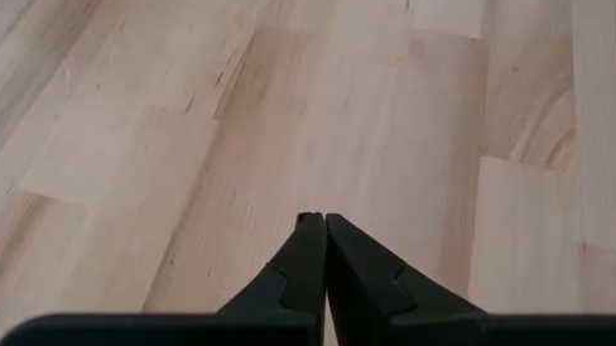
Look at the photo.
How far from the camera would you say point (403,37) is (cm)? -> About 24.9 centimetres from the camera.
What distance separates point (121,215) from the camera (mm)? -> Looks like 203 millimetres.
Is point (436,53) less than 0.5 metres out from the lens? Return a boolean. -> True
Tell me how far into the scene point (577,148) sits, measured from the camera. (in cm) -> The depth is 21.7 centimetres.
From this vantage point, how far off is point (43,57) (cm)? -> That's 24.7 centimetres.
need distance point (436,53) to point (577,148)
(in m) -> I'd say 0.090 metres.
